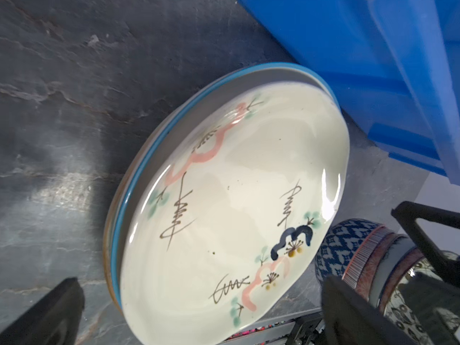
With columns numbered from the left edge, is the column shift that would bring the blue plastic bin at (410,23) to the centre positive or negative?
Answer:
Negative.
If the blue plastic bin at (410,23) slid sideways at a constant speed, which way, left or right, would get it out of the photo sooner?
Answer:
Right.
